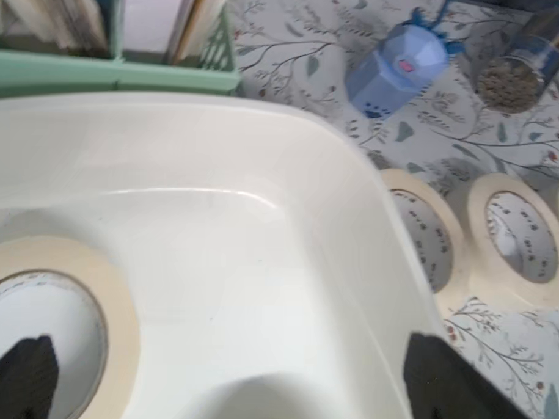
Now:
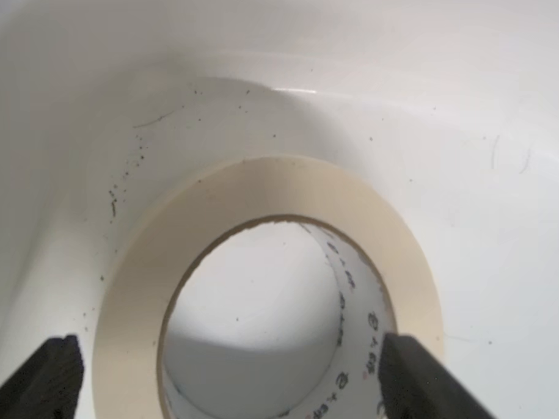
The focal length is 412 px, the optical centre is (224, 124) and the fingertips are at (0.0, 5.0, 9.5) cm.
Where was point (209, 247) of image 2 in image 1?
out of view
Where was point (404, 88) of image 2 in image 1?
[113, 181]
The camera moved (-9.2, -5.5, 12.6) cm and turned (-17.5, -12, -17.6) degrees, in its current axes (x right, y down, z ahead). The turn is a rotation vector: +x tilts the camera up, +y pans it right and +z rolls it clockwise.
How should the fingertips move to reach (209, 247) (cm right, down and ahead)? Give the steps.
Match in image 1: out of view, so can't triangulate
Depth ≈ 12.9 cm
Right of the camera ≈ -0.5 cm
Down from the camera ≈ 3.6 cm
From the fingertips = (right, down, depth) - fingertips = (-0.5, 3.6, 12.9) - (0.0, 5.0, 9.5) = (-0.5, -1.4, 3.4) cm
Between the fingers? no
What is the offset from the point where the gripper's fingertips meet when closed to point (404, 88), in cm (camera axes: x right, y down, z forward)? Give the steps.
Match in image 1: (113, 181)
Lens distortion: small
Corrected for the turn = (113, 181) rotated by (17.5, 12, 17.6) degrees = (208, 33)
Shift in x = 208 - 404 = -196 px
Pixels from centre = 208 - 224 = -16 px
Depth = (focal length * move right - pixels from centre * move ahead) / shift = (412 * (-9.2) - (-16) * 12.6) / (-196) = (-3790.4 - (-201.6)) / (-196) = -3588.8 / (-196) = 18.3 cm
Right of the camera = (x - centre x) * depth / focal length = (404 - 224) * 18.3 / 412 = 8.0 cm
Down from the camera = (y - centre y) * depth / focal length = (88 - 124) * 18.3 / 412 = -1.6 cm
From the fingertips = (right, down, depth) - fingertips = (8.0, -1.6, 18.3) - (0.0, 5.0, 9.5) = (8.0, -6.6, 8.8) cm
Between the fingers? no
